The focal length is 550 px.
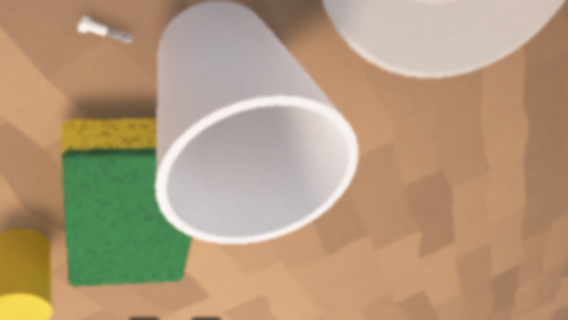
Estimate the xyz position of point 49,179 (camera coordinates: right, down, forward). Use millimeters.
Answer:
(-124, 8, 271)

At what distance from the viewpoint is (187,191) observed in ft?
0.69

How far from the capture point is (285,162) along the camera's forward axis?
0.754ft

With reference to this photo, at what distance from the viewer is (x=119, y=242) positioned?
28.0 cm

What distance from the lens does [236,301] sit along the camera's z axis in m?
0.41

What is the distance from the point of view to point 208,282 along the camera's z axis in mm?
383

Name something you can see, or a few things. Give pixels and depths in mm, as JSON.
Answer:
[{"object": "bolt", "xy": [102, 30], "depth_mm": 217}, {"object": "sponge", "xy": [117, 206], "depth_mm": 260}, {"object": "cup", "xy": [251, 149], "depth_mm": 239}, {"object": "cylinder", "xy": [20, 278], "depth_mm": 265}]

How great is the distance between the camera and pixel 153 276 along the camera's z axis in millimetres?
311

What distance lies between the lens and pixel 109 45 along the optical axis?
228 mm

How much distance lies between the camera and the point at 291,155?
22.9cm
